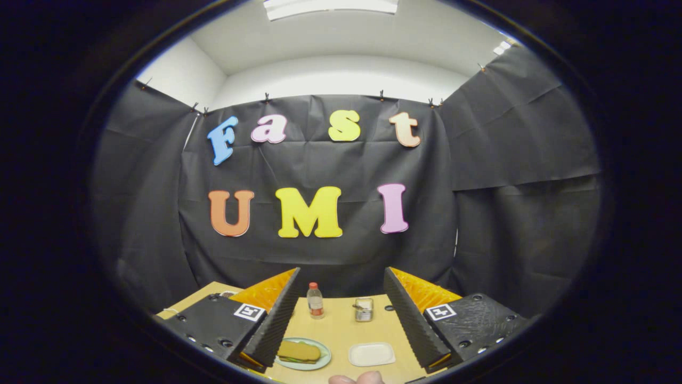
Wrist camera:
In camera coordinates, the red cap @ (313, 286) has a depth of 55cm.
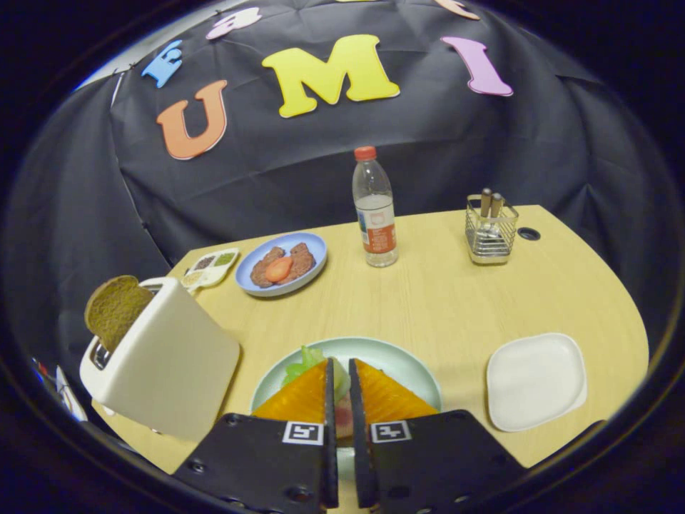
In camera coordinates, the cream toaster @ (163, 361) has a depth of 16cm.
